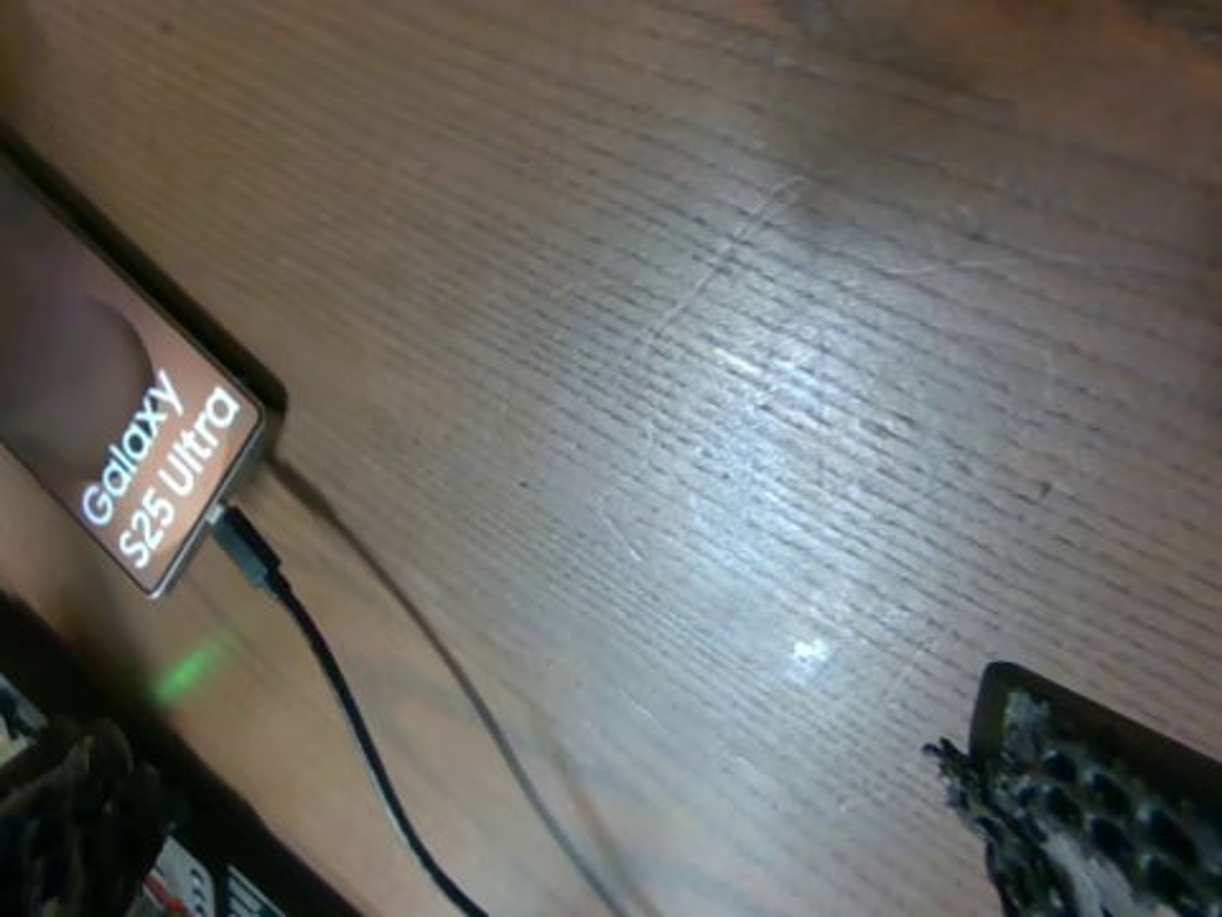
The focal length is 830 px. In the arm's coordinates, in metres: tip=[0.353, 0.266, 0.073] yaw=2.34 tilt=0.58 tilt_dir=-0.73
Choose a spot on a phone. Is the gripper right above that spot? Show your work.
Phone: pixel (16, 304)
Spot straight below the gripper: (765, 476)
Error right in the image ≈ -0.235 m
Error up in the image ≈ 0.000 m
Image right, in the arm's axes = (cos(yaw), sin(yaw)) = (cos(2.34), sin(2.34)) = (-0.696, 0.718)
Image up, in the arm's axes = (-sin(yaw), cos(yaw)) = (-0.718, -0.696)
Move = error right × image right + error up × image up = -0.235 × (-0.696, 0.718) + 0.000 × (-0.718, -0.696) = (0.164, -0.169) m
Target = tip + move = (0.353, 0.266) + (0.164, -0.169) = (0.517, 0.097) m
Distance to move = √(0.164² + (-0.169)²) = 0.235 m
Lined up (within 0.02 m)? 0.235 ≥ 0.02, so no
